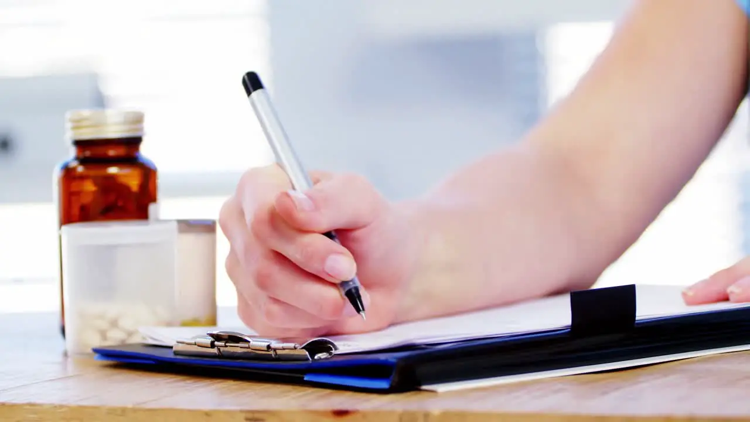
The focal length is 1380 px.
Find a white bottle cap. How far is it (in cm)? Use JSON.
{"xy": [104, 124], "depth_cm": 80.1}
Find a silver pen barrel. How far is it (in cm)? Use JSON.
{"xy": [292, 167], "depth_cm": 70.9}
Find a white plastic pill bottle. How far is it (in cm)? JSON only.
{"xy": [116, 281], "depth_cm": 76.3}
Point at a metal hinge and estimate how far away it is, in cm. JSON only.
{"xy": [254, 347], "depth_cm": 64.5}
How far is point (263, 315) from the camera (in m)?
0.717
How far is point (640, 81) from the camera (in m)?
0.947
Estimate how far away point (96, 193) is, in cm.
81.1
